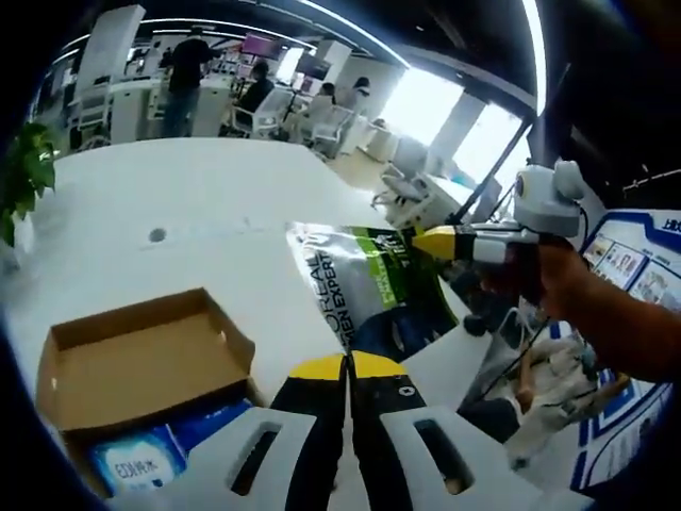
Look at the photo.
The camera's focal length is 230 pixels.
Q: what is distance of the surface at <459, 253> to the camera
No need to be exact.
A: 8 inches
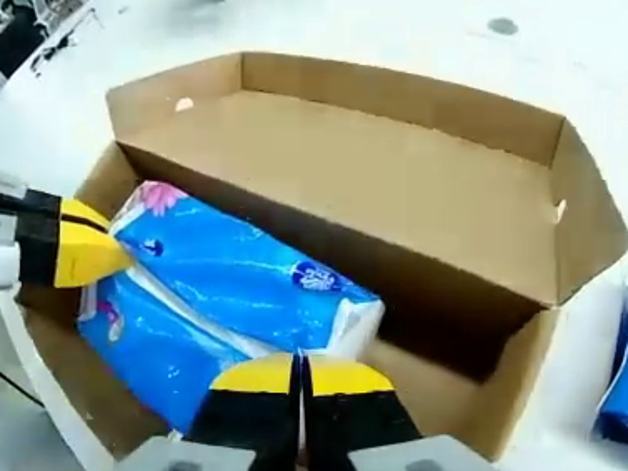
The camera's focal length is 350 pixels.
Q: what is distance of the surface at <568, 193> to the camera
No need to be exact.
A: 6 inches
